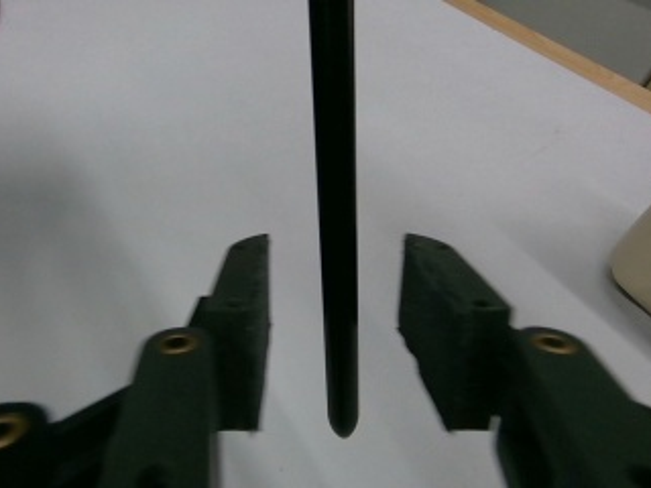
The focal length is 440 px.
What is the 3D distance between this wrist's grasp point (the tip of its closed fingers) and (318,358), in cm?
8.6

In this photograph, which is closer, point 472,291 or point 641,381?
point 472,291

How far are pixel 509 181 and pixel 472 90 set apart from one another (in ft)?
0.376

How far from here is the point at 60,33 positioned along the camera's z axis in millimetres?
344

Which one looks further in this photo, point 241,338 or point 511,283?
point 511,283

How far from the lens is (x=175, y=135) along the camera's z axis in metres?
0.278

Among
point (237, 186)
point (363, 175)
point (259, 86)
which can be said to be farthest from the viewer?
point (259, 86)

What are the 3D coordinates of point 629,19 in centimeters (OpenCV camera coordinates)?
(81.0, -60.2, 122.9)

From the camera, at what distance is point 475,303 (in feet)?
0.260

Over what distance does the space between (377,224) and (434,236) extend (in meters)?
0.032

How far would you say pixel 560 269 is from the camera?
243 millimetres

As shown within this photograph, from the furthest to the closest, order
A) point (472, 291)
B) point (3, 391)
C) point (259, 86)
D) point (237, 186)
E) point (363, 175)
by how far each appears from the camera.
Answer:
1. point (259, 86)
2. point (363, 175)
3. point (237, 186)
4. point (3, 391)
5. point (472, 291)

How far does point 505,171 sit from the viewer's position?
296 mm

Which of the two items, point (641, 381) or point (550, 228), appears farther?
point (550, 228)

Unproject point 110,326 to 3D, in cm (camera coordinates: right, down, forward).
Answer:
(-9.3, 3.6, 18.5)

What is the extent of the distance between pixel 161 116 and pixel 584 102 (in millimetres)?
333

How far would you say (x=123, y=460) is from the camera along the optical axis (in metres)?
0.049

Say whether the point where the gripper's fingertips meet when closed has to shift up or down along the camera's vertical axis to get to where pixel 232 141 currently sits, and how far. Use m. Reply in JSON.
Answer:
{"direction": "up", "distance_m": 0.075}

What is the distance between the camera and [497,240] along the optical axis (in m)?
0.251

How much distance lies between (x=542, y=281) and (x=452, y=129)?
0.136m

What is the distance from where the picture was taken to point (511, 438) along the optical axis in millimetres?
72

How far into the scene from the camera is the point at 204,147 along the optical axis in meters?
0.274

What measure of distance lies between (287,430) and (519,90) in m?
0.336

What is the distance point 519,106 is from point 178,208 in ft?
0.907

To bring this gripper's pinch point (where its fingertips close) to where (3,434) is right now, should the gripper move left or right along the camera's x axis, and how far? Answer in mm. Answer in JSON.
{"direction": "left", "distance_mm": 45}

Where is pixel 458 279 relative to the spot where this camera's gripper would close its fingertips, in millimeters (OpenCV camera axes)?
(24, -2, -26)

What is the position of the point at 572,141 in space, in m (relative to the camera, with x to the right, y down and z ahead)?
(0.179, -0.075, 0.331)
